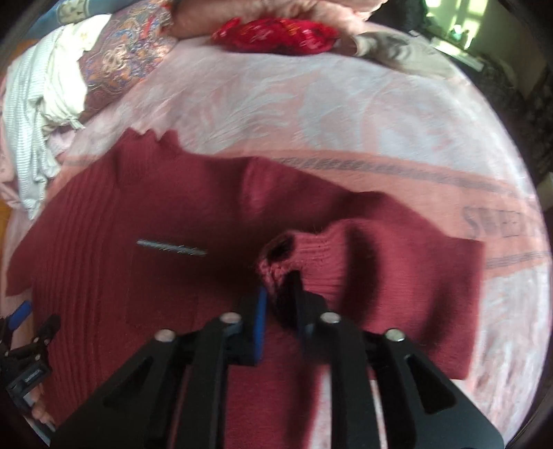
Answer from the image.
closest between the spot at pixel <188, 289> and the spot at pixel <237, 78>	spot at pixel <188, 289>
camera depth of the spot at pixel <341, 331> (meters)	0.066
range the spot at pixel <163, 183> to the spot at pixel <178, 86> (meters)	0.249
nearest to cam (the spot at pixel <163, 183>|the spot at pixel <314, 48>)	spot at pixel <163, 183>
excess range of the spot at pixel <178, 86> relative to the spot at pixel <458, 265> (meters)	0.163
